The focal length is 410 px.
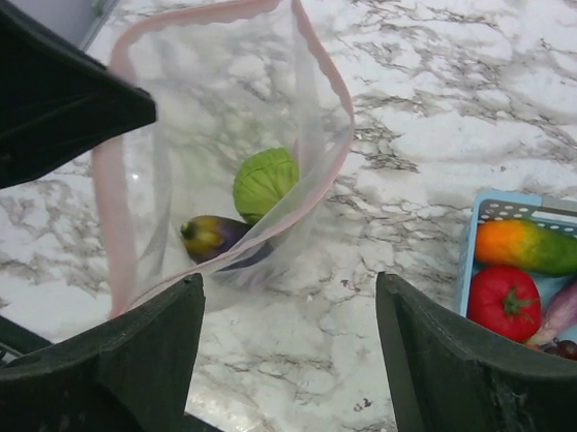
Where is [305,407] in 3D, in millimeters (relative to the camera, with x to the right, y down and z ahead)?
(19, 216, 445)

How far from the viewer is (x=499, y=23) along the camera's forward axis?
56.6cm

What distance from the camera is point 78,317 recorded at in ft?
1.714

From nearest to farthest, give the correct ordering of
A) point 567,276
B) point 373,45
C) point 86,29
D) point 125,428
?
1. point 125,428
2. point 567,276
3. point 373,45
4. point 86,29

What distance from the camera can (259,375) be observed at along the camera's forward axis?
464 millimetres

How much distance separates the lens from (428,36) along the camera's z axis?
1.891 feet

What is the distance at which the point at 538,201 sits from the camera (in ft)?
1.296

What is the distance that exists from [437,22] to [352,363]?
488 millimetres

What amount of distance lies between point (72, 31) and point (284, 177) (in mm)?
542

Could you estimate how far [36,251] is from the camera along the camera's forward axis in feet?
1.847

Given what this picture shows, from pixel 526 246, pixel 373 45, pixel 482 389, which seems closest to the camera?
pixel 482 389

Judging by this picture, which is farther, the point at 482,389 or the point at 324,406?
the point at 324,406

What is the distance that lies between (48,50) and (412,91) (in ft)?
1.582

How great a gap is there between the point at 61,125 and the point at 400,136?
1.422 ft

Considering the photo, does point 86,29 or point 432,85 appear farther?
point 86,29

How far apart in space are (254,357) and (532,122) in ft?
1.503

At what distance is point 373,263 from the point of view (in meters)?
0.485

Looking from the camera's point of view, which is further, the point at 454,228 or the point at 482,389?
the point at 454,228

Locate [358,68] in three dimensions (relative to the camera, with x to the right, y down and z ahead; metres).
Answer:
(0.099, -0.208, 0.577)

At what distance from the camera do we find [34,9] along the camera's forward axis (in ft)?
2.074

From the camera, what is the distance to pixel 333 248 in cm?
49.8

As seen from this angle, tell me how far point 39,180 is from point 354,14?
1.708ft

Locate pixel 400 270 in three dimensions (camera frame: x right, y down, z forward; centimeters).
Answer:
(13.4, 6.5, 47.7)
